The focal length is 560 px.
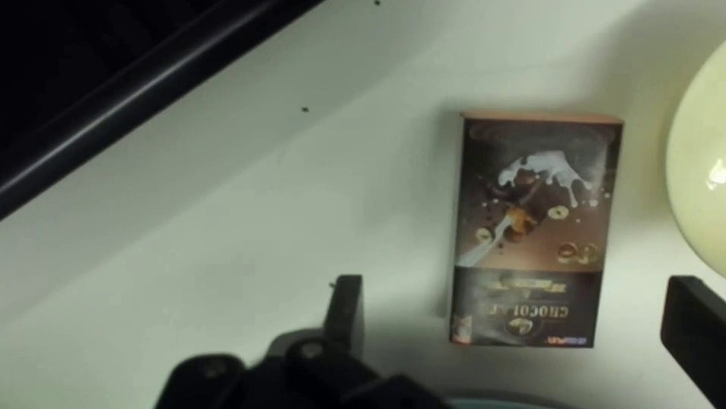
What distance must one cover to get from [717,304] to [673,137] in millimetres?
58

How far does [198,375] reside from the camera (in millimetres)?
107

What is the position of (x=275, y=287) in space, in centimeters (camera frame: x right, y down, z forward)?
(-3.1, 3.0, 20.1)

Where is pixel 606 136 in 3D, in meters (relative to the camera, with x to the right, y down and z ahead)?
(0.071, -0.020, 0.158)

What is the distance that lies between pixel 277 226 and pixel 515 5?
10.6 cm

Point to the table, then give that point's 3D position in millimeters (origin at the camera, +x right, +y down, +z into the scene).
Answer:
[218,222], at (-50, 6, 197)

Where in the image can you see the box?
[534,230]

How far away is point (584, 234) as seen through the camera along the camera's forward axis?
0.533ft

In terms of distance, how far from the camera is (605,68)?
0.174 metres

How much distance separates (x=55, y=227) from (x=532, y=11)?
0.176 m

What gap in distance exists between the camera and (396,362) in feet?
0.667

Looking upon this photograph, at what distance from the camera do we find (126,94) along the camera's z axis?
16.3cm

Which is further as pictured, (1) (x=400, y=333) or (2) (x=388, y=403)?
(1) (x=400, y=333)

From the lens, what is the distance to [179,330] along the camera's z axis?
0.682ft

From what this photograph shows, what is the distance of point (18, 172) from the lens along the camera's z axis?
17.1cm

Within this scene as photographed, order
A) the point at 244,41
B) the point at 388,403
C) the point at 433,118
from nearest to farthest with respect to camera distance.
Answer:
the point at 388,403 < the point at 244,41 < the point at 433,118

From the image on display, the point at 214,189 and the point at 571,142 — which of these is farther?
the point at 214,189

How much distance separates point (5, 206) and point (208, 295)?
6.7cm

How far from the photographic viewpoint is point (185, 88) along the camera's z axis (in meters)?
0.163
